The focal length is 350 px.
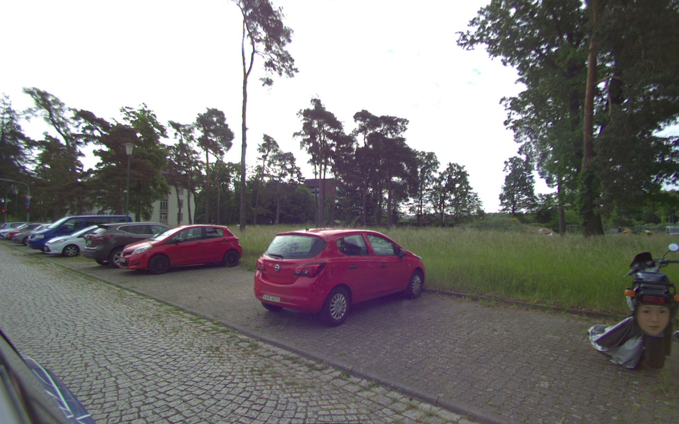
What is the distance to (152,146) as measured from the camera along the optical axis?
5436 cm

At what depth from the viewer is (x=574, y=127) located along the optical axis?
1029 inches

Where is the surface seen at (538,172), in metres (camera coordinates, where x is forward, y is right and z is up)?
(42.71, 24.69, 4.44)

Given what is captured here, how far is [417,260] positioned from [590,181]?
19.7 meters

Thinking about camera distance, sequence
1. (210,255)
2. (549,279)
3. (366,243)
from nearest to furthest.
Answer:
(366,243) < (549,279) < (210,255)

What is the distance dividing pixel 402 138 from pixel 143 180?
126 ft

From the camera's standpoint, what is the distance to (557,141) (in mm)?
24325

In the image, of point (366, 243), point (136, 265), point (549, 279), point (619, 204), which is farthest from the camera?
point (619, 204)

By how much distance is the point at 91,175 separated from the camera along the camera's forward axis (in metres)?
40.1

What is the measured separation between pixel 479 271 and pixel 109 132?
45.9 metres

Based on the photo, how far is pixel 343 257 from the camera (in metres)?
5.60

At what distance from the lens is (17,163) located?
6683 centimetres

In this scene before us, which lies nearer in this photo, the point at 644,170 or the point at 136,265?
the point at 136,265

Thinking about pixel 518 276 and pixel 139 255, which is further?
pixel 139 255

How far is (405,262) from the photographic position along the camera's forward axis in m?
6.92

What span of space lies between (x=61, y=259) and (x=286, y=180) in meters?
63.6

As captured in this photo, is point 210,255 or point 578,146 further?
point 578,146

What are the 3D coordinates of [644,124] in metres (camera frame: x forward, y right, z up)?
(17.19, 15.11, 4.07)

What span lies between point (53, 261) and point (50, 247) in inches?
68.9

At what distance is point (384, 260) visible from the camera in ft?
21.0

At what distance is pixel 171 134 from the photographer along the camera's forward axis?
70057 mm

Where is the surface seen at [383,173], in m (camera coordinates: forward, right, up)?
(61.24, 8.52, 6.33)

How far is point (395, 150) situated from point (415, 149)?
4.11m
